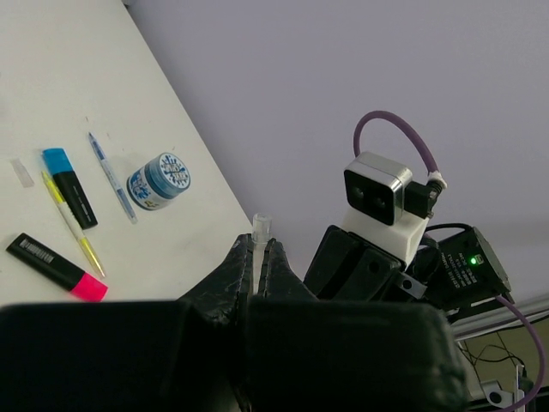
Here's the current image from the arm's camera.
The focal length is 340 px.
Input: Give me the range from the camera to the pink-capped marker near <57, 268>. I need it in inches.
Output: 13.6 inches
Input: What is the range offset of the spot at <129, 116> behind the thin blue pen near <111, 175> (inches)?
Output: 4.0 inches
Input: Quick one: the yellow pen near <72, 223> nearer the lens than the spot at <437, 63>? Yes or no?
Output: yes
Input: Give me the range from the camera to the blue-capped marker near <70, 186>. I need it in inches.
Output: 15.9 inches
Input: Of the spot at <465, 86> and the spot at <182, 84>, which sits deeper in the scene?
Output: the spot at <182, 84>
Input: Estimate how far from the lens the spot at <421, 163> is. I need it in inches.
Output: 27.0 inches
